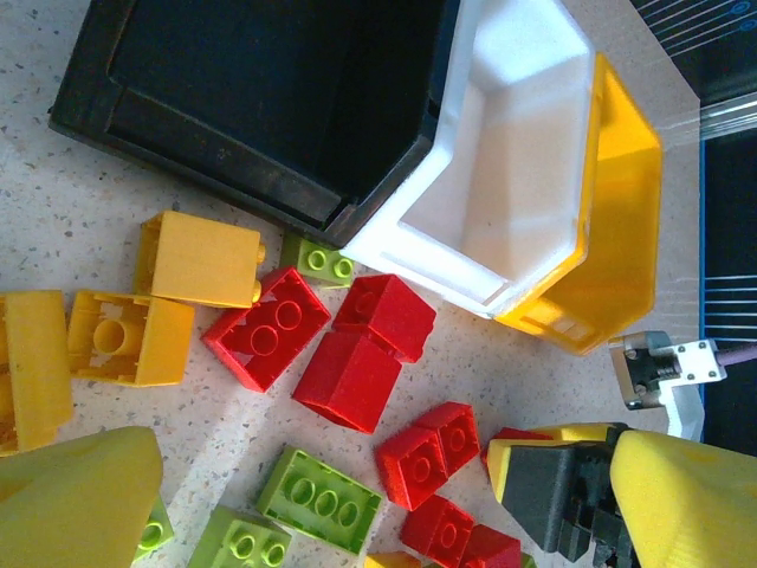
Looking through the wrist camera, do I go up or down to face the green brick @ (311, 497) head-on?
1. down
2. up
1
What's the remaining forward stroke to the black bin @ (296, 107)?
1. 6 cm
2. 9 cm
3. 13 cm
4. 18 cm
4
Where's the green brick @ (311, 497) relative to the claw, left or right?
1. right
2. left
2
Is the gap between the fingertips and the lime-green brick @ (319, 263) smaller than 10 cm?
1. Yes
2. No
2
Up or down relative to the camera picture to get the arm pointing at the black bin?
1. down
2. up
2
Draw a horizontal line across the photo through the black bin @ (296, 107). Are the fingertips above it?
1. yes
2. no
2
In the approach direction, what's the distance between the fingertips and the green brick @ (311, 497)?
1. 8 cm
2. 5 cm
1
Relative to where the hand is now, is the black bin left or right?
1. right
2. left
2
